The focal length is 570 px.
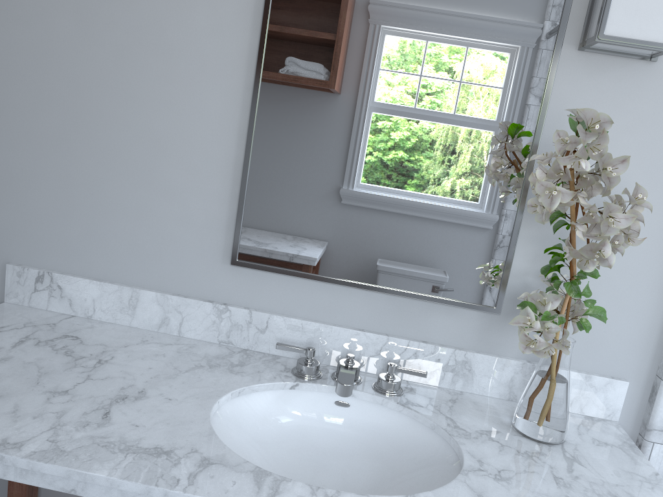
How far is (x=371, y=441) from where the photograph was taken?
1.37 metres

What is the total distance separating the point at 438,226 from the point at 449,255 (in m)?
0.08

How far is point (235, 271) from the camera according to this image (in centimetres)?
151

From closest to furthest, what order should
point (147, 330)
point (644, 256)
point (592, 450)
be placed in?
point (592, 450), point (644, 256), point (147, 330)

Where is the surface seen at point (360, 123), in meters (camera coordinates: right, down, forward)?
(0.07, -0.30, 1.38)

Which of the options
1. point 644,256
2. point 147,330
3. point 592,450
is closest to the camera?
point 592,450

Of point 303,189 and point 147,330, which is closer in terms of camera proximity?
point 303,189

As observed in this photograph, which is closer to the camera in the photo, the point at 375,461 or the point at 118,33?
the point at 375,461

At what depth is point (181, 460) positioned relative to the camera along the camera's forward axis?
1002mm

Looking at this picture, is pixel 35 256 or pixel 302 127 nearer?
pixel 302 127

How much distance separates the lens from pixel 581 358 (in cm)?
145

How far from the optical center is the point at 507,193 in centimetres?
137

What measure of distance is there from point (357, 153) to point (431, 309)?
0.44 m

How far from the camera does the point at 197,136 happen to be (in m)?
1.46

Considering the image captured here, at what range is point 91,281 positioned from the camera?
1538 millimetres

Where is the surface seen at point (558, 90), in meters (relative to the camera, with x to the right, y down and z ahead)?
(0.53, -0.37, 1.34)

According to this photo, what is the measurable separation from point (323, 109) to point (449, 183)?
353 mm

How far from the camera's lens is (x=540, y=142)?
1369 millimetres

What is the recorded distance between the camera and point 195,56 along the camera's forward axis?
1.42 m

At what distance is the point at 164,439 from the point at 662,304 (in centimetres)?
119

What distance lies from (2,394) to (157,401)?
290 millimetres

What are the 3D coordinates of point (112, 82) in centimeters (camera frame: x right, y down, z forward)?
(-55, -42, 145)

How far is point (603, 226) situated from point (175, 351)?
3.34 ft
